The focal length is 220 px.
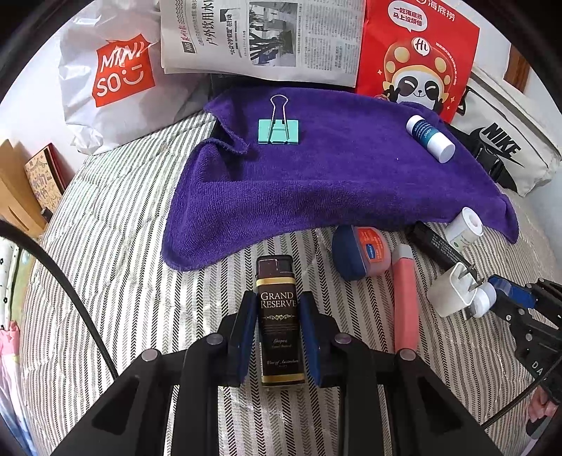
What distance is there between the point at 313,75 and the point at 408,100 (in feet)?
0.550

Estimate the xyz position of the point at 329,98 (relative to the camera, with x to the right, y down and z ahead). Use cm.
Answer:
(7.3, -20.0, 24.4)

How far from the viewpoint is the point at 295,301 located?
4.62 inches

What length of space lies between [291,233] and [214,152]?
0.085 metres

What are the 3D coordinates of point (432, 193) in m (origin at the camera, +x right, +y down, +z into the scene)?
(0.118, -0.038, 0.131)

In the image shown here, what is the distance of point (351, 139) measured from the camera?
0.220 m

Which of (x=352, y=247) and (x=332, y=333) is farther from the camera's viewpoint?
(x=352, y=247)

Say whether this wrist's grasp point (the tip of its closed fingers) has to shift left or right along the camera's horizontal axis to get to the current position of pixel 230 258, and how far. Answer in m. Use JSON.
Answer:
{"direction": "left", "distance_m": 0.031}

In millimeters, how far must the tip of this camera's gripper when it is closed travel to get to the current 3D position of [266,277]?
17

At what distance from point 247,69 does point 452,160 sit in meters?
0.305

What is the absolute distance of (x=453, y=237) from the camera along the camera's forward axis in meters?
0.145

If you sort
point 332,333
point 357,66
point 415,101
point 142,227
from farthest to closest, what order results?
point 415,101, point 357,66, point 142,227, point 332,333

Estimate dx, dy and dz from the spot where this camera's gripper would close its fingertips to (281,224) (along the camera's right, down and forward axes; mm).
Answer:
(3, -47, 15)

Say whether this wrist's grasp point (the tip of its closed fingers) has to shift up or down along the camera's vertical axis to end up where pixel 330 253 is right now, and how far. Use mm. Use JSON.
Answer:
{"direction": "up", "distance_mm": 28}

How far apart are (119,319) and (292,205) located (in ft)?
0.468

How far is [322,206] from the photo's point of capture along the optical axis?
138 mm

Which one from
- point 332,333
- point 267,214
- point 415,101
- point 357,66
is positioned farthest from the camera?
point 415,101

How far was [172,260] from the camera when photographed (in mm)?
130

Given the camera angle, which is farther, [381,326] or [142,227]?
[142,227]

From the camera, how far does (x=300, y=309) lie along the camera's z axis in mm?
109

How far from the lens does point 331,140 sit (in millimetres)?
215

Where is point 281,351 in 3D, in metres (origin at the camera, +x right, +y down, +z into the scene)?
(0.003, 0.057, 0.104)

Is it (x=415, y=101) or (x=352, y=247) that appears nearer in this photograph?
(x=352, y=247)

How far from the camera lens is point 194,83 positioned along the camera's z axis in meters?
0.225

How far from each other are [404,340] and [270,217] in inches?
4.49

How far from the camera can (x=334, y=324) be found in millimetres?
86

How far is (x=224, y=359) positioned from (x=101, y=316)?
0.119 m
